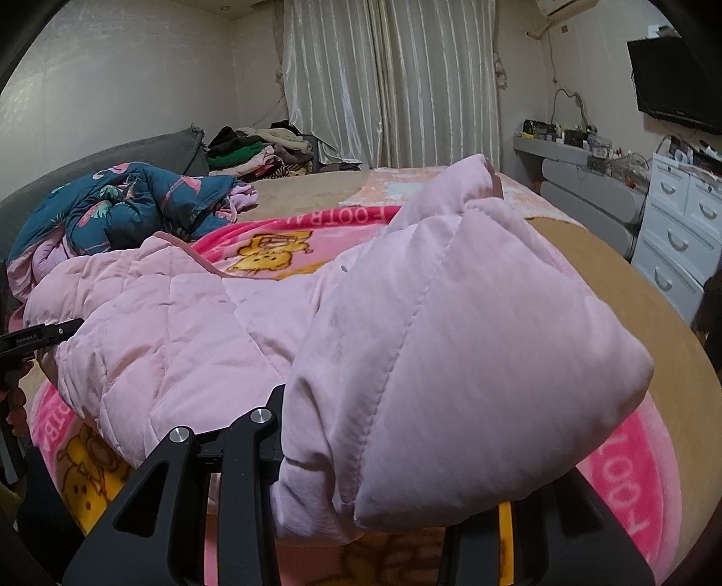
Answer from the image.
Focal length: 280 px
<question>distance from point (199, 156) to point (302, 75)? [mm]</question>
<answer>1343mm.</answer>
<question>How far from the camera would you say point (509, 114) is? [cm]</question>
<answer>203.8cm.</answer>
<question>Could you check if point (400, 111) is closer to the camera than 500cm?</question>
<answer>Yes.</answer>
